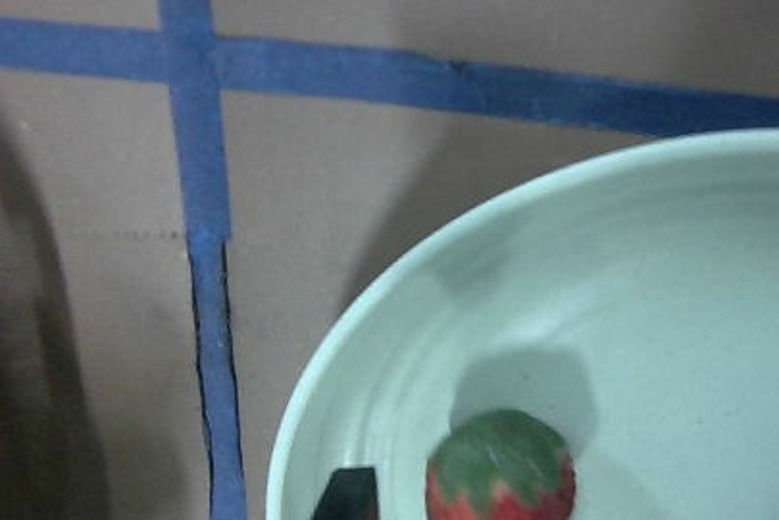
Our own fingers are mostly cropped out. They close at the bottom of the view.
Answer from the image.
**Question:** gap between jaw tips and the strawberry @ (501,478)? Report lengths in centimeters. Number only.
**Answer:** 2.1

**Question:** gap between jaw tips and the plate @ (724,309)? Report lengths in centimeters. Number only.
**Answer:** 4.6

